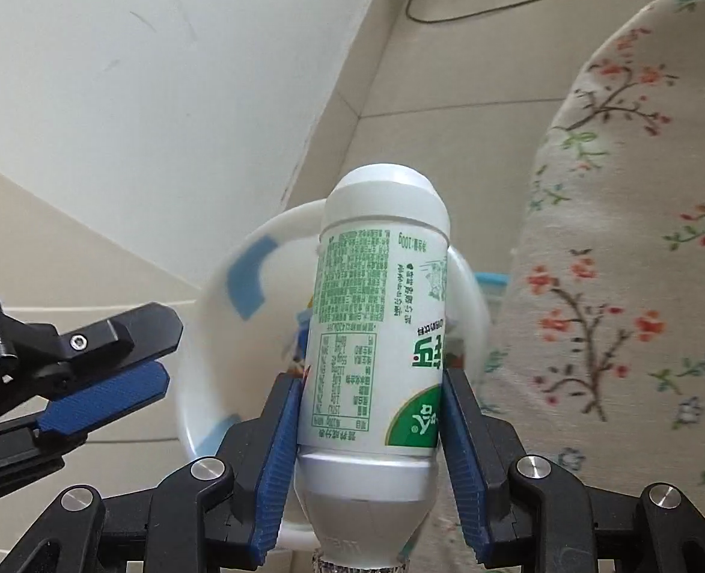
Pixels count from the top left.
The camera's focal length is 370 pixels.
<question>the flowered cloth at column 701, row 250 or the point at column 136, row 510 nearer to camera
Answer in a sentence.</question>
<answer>The point at column 136, row 510 is the nearer one.</answer>
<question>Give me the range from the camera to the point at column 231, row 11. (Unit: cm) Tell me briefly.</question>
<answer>48.3 cm from the camera.</answer>
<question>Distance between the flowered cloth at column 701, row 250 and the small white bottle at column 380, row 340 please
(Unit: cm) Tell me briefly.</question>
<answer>Close to 12.4 cm.</answer>
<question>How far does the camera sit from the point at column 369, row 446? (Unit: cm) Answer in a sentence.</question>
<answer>The point at column 369, row 446 sits about 9.4 cm away.</answer>
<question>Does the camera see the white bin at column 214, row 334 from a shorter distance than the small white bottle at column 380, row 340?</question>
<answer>no</answer>
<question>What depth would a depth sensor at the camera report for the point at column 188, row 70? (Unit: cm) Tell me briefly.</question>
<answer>Roughly 45.2 cm from the viewpoint.</answer>
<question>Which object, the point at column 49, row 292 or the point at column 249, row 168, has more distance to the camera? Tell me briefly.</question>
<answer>The point at column 249, row 168, by depth.</answer>
